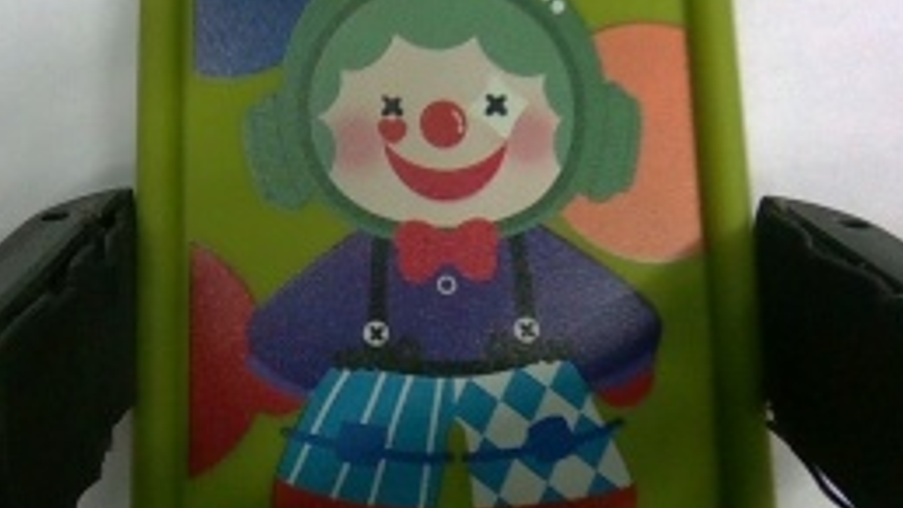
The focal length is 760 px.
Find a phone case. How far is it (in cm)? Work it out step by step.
Position in the image: (449, 443)
Opposite edges: (141, 210), (747, 210)
Size in the image = 747 − 141 = 606 px
True size ≈ 6.9 cm
Depth = focal length × true size ÷ size in the image = 760 × 6.9 ÷ 606 = 8.7 cm
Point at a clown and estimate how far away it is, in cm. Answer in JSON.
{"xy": [449, 338], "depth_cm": 8.4}
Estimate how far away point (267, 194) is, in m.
0.087
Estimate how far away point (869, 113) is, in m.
0.106
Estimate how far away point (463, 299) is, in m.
0.085
